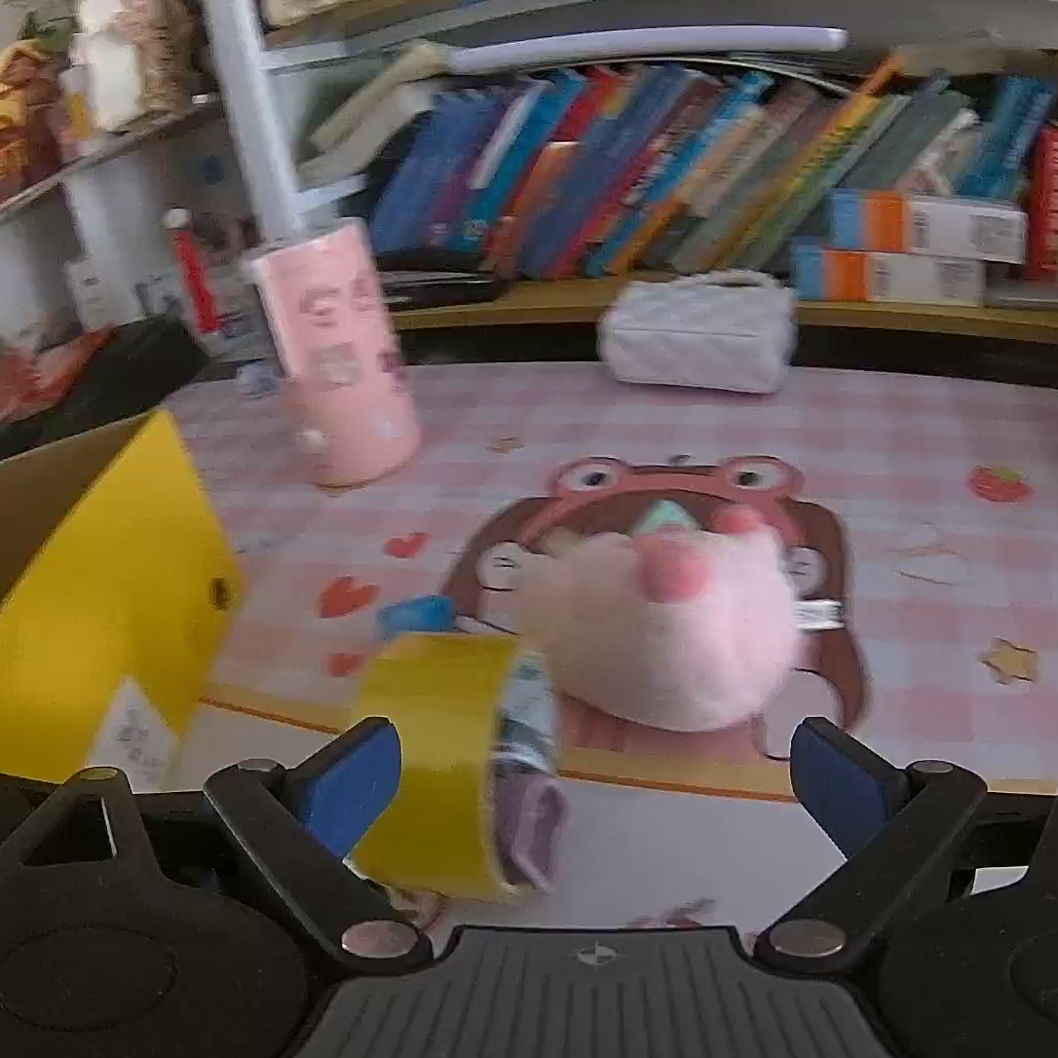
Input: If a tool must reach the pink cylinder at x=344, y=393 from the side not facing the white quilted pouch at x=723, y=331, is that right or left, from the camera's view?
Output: left
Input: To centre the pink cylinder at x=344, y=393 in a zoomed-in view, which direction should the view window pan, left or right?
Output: left
